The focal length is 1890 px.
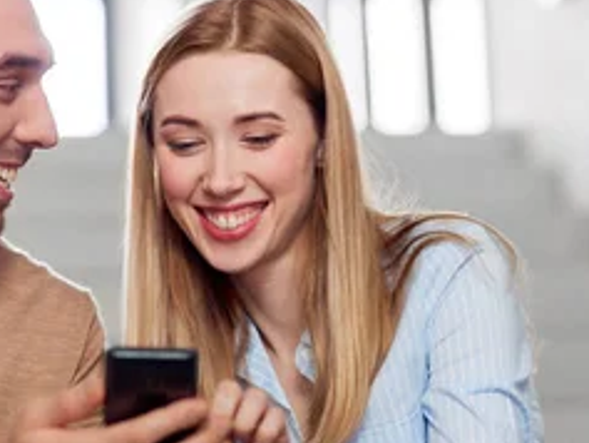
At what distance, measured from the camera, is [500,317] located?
5.90 ft

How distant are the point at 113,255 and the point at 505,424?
86.0 inches

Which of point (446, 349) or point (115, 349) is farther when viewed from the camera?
point (446, 349)

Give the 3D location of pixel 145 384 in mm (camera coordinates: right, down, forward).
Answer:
(-105, 115, 1332)

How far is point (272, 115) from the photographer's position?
1.87 meters

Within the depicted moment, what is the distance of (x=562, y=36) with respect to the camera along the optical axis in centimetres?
486

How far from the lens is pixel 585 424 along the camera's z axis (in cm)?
321

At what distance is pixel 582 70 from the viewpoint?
15.3 ft

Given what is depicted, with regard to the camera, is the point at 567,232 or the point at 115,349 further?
the point at 567,232

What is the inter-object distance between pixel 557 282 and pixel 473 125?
2.13 metres

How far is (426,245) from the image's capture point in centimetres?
186

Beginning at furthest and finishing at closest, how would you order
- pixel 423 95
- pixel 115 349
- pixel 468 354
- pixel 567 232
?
pixel 423 95, pixel 567 232, pixel 468 354, pixel 115 349

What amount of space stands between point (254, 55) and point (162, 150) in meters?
0.13

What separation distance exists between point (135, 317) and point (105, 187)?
8.12 feet

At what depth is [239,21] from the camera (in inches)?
74.6

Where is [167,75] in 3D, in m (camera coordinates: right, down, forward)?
(-0.13, -0.15, 1.90)

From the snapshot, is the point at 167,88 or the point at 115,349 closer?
the point at 115,349

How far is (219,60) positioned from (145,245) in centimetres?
21

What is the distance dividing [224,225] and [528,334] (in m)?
0.32

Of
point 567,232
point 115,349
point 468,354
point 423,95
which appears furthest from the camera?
point 423,95

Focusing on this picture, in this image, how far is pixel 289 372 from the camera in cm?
191

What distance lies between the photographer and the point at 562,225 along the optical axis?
14.3 feet

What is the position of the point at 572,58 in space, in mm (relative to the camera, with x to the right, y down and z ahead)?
(683, -399, 4756)
